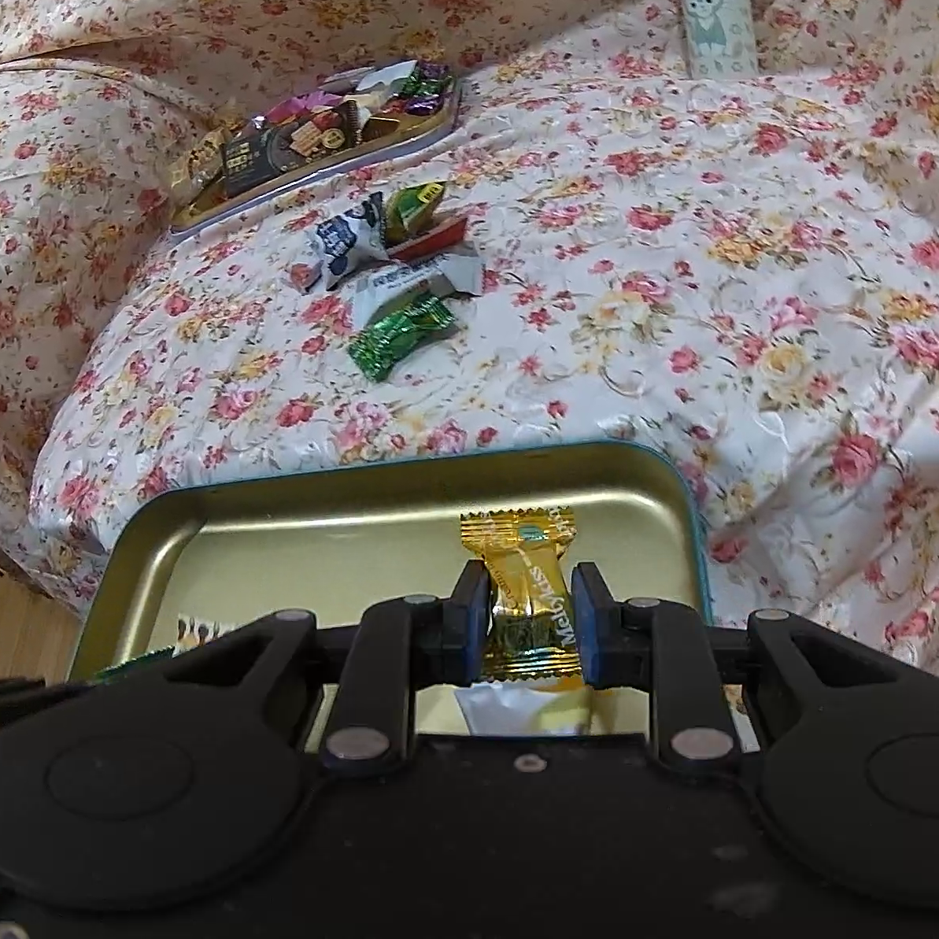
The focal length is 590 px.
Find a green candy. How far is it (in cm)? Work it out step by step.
Location: (393, 336)
Edge pixels: (358, 365), (442, 302)
Size in pixels = sqrt((442 - 358)^2 + (365 - 302)^2) = 105 px
Real size ≈ 5.8 cm
Distance from the camera = focal length * real size / size in pixels = 590 * 5.8 / 105 = 32.6 cm
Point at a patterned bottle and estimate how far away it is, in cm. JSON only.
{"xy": [717, 24], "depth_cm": 41.1}
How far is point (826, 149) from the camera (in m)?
0.331
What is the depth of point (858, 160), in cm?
31.2
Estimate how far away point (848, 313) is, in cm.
26.0
